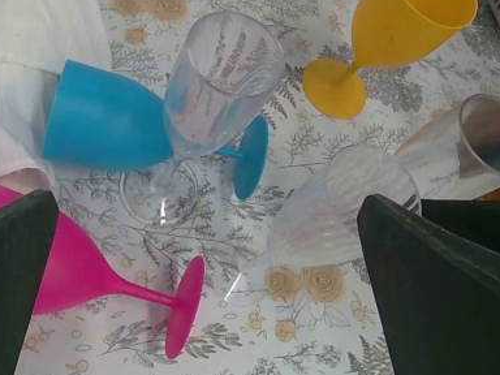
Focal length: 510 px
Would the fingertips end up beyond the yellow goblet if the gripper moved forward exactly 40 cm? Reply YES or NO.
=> YES
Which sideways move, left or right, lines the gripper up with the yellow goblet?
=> right
